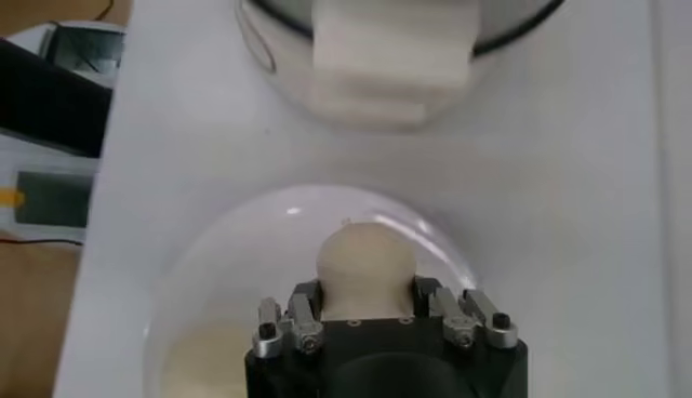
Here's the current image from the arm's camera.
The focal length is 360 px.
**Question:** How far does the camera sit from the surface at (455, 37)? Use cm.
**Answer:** Around 18.2 cm.

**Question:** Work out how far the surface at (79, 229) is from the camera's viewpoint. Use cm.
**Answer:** That's 80.2 cm.

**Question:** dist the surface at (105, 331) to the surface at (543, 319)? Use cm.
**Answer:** Somewhere around 42.4 cm.

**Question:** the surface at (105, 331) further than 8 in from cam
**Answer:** yep

